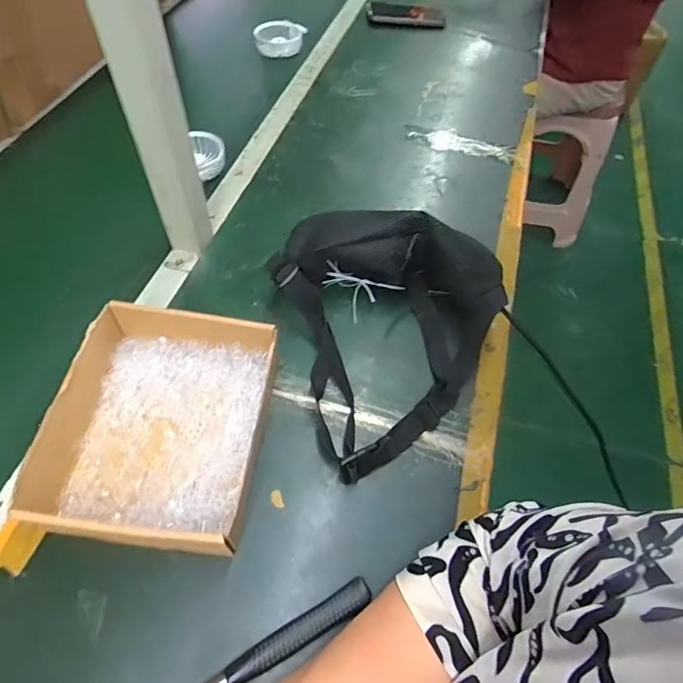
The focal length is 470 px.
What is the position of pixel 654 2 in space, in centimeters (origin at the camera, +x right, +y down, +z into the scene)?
(60.4, -65.4, 91.6)

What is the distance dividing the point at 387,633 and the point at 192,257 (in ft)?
1.527

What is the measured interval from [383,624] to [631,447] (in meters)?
1.073

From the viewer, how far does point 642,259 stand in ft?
4.526

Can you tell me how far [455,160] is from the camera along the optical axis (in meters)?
0.757

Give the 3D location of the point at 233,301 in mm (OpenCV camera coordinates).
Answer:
(-132, -49, 579)

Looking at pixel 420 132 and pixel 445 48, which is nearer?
pixel 420 132

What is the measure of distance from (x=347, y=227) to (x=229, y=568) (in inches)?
14.62

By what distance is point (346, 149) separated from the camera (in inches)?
29.54

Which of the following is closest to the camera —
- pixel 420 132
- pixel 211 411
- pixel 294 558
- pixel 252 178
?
pixel 294 558

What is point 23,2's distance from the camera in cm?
65.4

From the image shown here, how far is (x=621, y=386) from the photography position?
4.079ft

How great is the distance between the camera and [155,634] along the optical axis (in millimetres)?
385

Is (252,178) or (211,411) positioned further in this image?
(252,178)

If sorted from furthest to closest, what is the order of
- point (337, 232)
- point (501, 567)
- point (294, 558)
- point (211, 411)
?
point (337, 232) → point (211, 411) → point (294, 558) → point (501, 567)

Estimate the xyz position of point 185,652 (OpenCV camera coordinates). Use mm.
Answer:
(-125, 249, 381)

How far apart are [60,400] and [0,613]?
6.80 inches

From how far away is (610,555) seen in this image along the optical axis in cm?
25.9

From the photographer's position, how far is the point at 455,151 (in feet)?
2.512

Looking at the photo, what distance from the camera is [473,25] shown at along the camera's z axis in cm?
107.6

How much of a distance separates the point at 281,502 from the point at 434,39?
3.150 feet

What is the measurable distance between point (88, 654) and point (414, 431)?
0.332 meters

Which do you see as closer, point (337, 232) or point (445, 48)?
point (337, 232)
